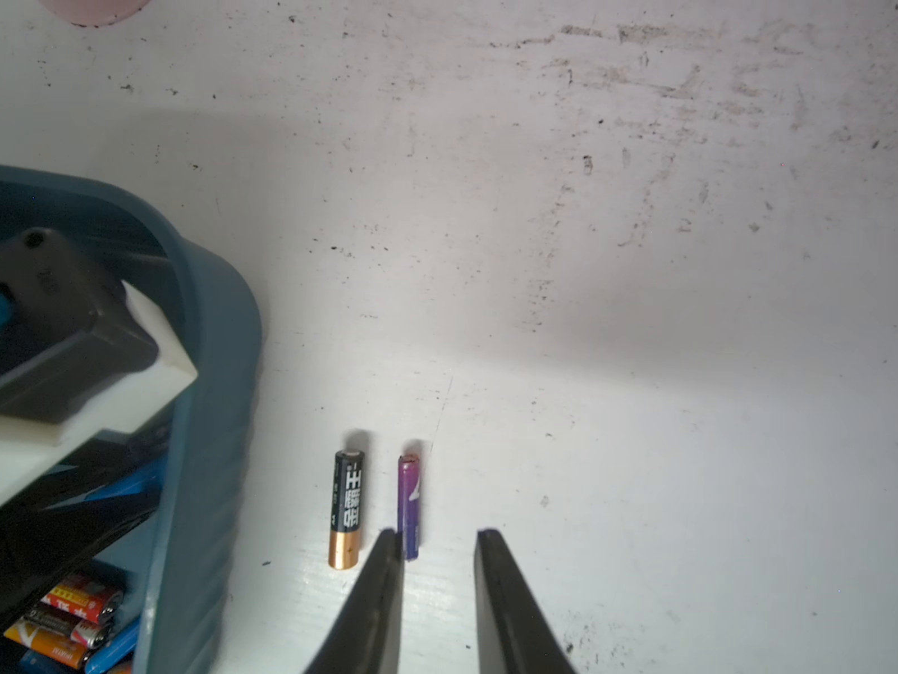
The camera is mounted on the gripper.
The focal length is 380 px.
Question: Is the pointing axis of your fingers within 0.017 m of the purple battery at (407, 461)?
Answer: No.

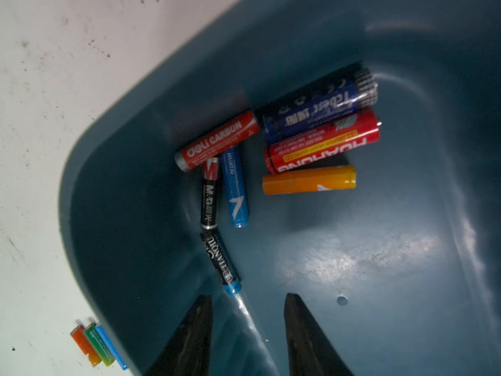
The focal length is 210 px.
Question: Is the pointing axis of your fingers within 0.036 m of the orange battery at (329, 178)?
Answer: No.

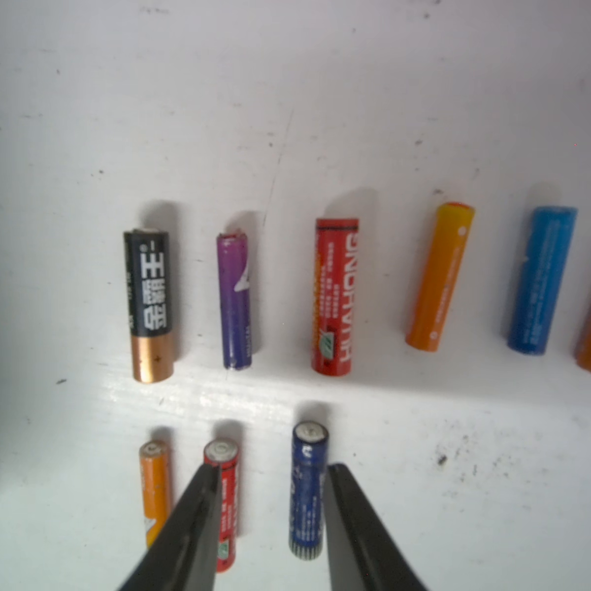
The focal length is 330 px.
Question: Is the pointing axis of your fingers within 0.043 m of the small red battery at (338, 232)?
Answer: No.

